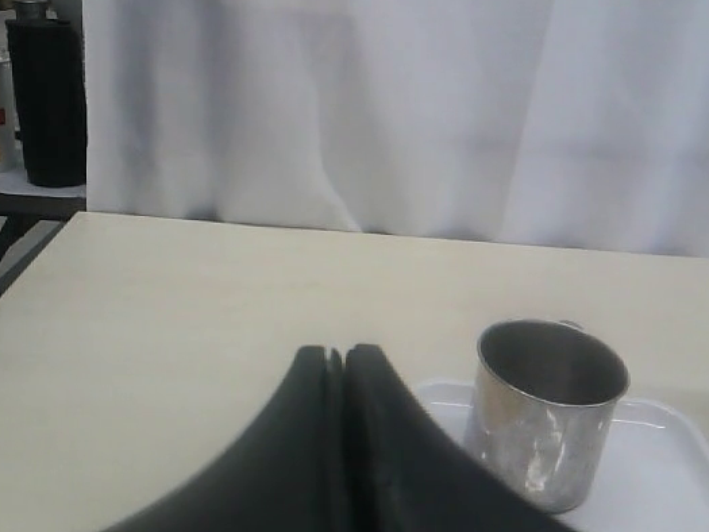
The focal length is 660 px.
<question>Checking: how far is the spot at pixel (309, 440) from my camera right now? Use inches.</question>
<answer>about 3.3 inches</answer>
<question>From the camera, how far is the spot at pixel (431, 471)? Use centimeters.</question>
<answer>about 7.6 centimeters</answer>
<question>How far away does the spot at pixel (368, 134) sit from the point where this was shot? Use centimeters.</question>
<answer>about 64.8 centimeters</answer>
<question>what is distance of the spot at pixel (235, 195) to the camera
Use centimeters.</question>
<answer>about 67.9 centimeters</answer>
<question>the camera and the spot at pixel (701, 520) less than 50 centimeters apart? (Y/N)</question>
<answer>Y</answer>
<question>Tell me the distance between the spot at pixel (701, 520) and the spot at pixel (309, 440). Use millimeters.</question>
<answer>about 385 millimeters</answer>
